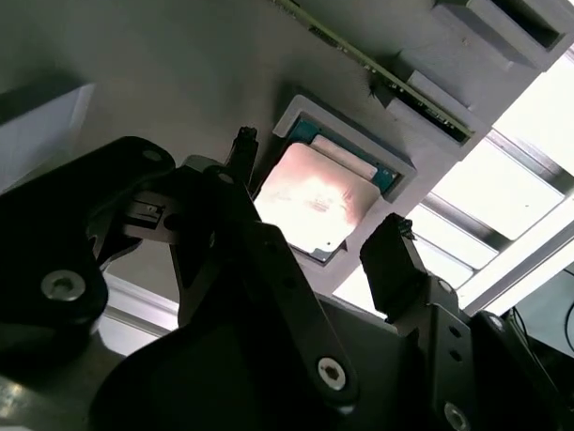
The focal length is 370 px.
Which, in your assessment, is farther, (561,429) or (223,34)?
(223,34)

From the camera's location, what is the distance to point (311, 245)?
165 mm

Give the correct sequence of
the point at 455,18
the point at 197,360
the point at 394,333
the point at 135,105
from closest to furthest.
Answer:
1. the point at 197,360
2. the point at 394,333
3. the point at 455,18
4. the point at 135,105

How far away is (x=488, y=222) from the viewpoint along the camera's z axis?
181 millimetres

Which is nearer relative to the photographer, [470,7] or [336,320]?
[336,320]

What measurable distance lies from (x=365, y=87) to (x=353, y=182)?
0.036 metres

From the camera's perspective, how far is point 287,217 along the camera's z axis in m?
0.157

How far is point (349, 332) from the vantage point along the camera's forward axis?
0.081 meters

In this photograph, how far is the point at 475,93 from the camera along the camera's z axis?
14.0cm

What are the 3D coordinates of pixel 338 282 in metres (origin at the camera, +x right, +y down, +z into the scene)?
(0.027, 0.035, 0.195)

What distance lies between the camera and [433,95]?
120mm

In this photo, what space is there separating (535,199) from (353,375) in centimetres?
15.6

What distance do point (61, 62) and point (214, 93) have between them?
58 mm

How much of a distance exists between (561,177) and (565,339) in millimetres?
1464

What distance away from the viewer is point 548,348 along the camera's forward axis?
1446mm

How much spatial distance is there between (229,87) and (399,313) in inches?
4.02

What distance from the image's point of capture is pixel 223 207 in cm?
9.8

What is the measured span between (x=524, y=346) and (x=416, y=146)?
0.084 meters

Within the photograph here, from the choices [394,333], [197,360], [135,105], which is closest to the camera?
[197,360]

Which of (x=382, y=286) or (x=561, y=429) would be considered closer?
(x=561, y=429)

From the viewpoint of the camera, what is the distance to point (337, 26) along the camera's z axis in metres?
0.131

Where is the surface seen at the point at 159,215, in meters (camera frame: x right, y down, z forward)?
(-0.034, 0.000, 0.100)

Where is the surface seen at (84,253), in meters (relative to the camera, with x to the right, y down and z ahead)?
(-0.037, 0.007, 0.068)
